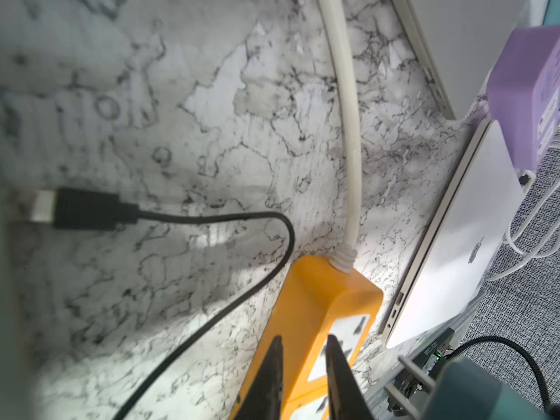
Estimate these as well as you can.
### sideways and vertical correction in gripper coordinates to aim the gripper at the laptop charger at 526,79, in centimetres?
Move 16 centimetres to the right and 9 centimetres up.

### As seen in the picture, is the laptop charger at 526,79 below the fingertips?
No.

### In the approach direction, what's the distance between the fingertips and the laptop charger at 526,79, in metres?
0.13 metres.

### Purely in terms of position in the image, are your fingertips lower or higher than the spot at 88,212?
The fingertips are lower in the image.

